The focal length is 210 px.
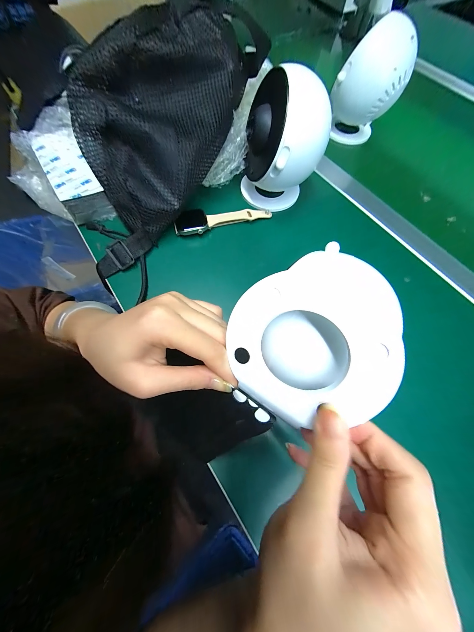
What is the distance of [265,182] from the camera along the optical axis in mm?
249

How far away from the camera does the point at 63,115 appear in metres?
0.265

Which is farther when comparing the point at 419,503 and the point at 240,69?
the point at 240,69

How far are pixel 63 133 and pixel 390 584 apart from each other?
472 millimetres

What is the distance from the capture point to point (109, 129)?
0.196m

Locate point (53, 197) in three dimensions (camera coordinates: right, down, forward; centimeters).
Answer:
(-23.6, -15.2, 26.5)

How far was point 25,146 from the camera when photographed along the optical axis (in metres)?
0.251

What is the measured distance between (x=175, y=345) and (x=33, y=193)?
0.321 m

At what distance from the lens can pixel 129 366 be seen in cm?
11.9

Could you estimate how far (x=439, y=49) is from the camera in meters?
0.685

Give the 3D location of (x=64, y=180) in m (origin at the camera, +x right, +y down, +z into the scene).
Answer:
(-0.206, -0.162, 0.247)

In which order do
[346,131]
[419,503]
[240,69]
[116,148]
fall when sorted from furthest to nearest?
1. [346,131]
2. [240,69]
3. [116,148]
4. [419,503]

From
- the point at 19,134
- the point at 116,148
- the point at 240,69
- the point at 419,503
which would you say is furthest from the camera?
the point at 240,69

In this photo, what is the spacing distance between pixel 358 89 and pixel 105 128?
14.17 inches

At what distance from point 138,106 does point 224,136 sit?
103 mm

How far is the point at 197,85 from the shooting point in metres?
0.212

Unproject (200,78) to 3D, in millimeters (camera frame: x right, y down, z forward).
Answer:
(-37, -244, 213)

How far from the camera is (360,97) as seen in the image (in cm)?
31.2

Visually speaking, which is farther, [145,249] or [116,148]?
[145,249]

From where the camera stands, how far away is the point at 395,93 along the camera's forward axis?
300 mm

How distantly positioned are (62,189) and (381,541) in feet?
1.266

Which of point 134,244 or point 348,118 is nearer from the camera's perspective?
point 134,244

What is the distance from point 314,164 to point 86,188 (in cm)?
27.2
